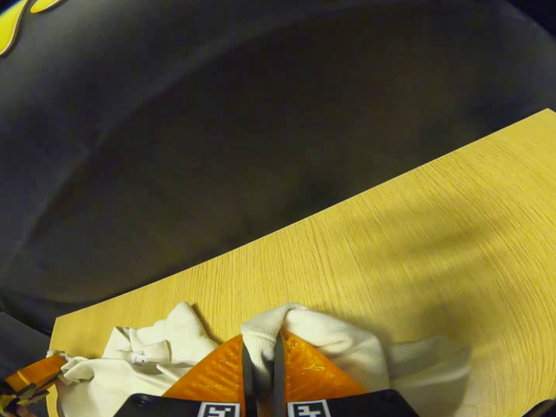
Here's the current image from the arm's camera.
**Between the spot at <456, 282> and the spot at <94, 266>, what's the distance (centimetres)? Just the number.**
41.9

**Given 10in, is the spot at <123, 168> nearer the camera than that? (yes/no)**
yes

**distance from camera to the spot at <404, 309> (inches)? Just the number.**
5.8

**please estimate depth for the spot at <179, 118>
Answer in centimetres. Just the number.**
17.5

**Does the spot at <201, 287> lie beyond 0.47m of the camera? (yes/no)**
no

